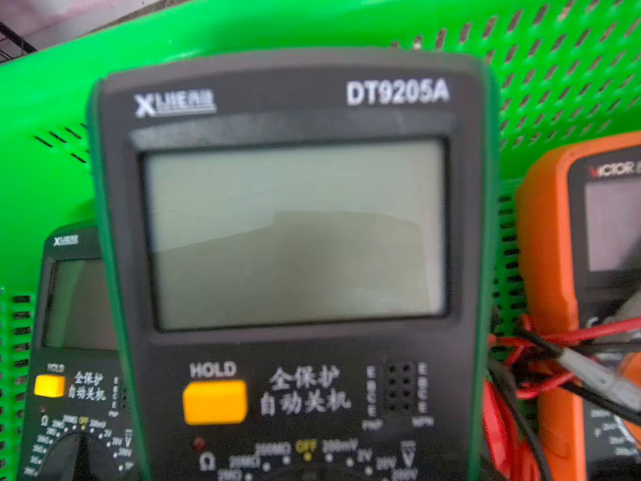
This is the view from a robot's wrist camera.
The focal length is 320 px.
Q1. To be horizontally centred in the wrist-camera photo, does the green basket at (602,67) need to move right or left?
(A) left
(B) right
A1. A

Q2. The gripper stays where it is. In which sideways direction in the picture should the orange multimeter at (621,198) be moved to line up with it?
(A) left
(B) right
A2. A

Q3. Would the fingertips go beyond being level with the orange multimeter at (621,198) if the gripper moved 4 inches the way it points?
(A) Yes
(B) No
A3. A

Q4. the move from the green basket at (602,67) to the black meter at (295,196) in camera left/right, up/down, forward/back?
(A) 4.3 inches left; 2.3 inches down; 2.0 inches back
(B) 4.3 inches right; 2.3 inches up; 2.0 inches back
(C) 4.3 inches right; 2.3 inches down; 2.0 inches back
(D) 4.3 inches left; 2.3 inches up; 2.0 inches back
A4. A

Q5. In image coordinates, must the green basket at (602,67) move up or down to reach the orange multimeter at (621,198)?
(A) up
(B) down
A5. B

